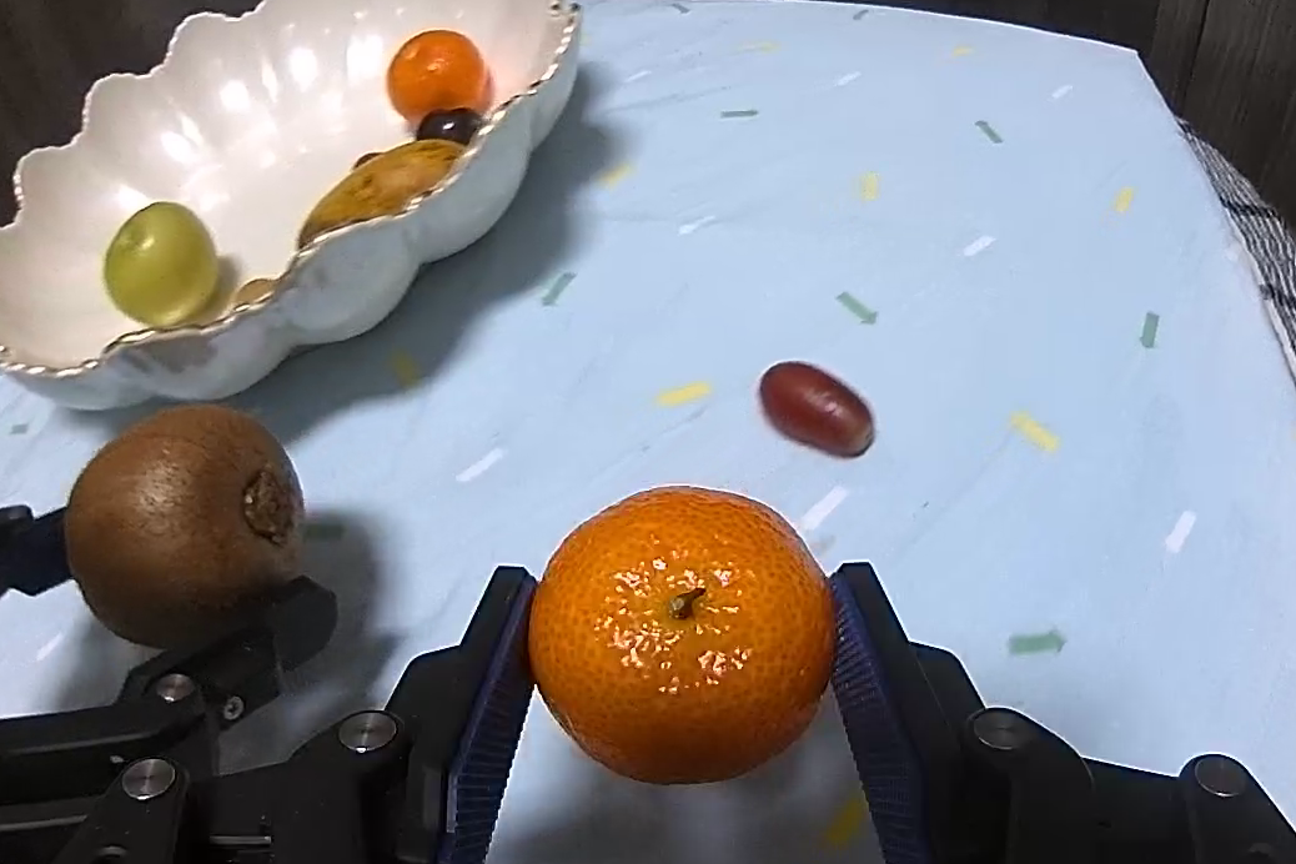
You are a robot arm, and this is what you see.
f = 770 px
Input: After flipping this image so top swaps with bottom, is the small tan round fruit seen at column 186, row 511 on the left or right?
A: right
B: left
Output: B
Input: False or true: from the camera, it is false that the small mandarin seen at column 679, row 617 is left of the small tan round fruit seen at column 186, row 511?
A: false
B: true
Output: B
